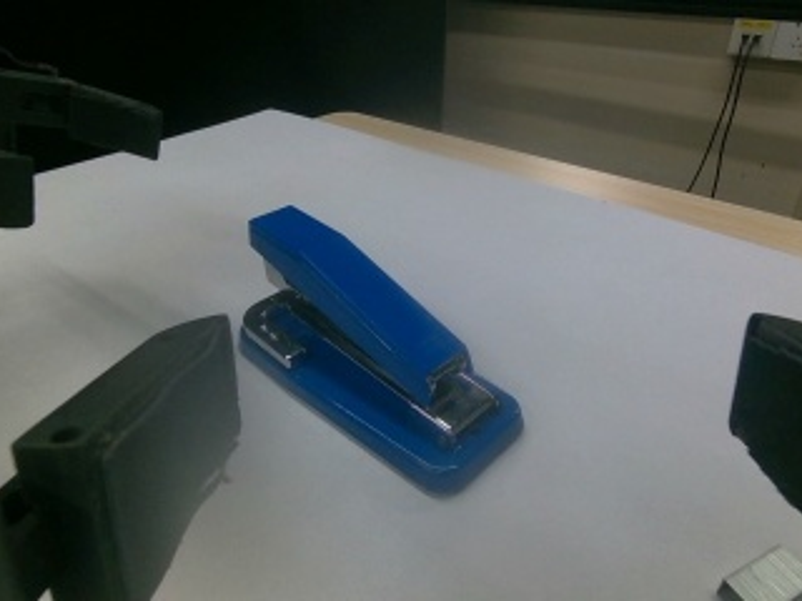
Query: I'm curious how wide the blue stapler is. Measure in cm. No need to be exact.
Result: roughly 6 centimetres
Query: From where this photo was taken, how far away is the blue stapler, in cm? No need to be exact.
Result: roughly 22 centimetres
